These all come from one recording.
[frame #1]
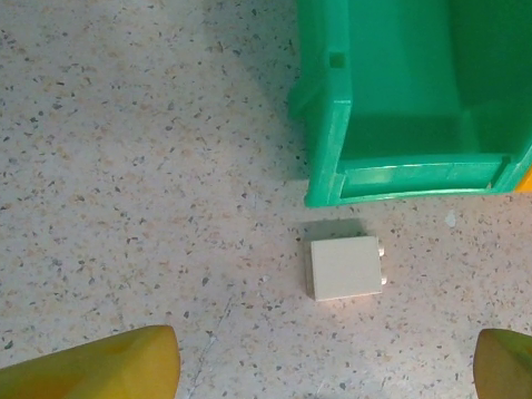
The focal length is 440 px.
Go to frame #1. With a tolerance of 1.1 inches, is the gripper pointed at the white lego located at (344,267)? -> no
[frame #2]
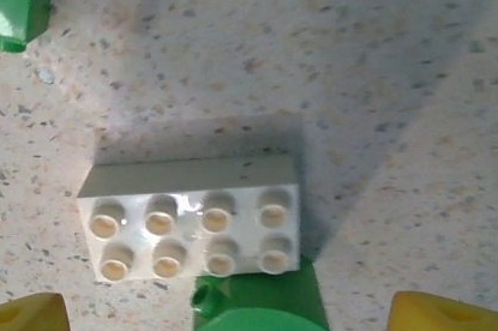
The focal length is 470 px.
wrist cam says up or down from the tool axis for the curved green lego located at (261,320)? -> down
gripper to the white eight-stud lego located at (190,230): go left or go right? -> left
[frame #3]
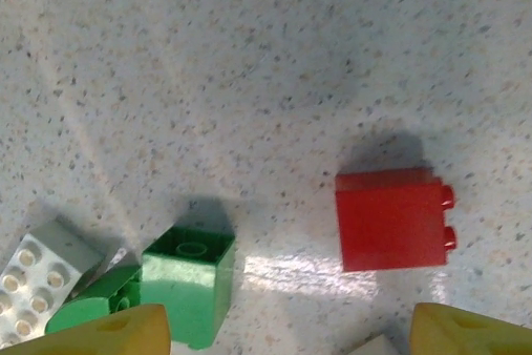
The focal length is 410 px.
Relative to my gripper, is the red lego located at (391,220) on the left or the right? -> right
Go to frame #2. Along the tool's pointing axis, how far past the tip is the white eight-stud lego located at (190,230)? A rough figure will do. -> 2 inches
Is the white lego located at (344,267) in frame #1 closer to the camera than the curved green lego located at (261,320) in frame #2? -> no
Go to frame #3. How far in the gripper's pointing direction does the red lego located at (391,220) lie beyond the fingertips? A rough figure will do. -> 2 inches
